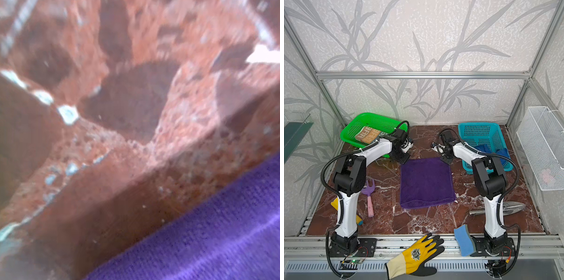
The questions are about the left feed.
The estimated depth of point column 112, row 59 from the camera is 3.7 inches.
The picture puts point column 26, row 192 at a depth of 3.8 inches.
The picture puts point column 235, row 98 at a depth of 4.1 inches.
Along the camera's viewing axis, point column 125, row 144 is 3.9 inches out.
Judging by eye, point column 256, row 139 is 4.2 inches from the camera.
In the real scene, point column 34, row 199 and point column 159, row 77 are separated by 2.2 inches, point to point.
